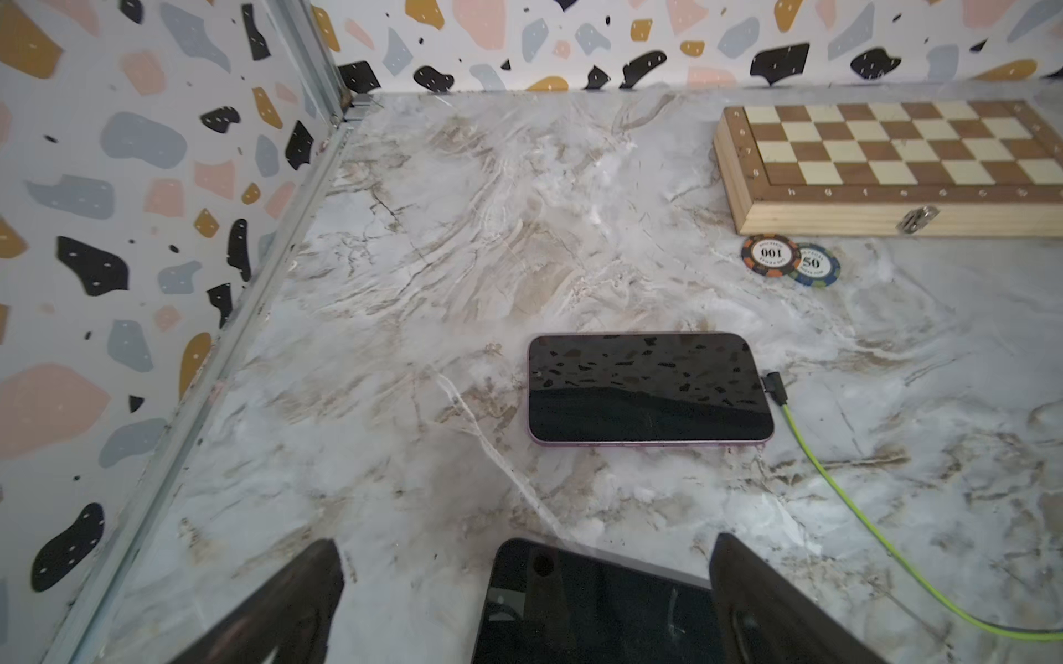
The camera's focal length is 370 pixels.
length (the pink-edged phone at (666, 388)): 14.4 cm
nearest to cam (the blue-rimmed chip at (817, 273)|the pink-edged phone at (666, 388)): the pink-edged phone
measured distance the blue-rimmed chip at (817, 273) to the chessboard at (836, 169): 8.2 cm
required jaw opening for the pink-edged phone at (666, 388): 6.9 cm
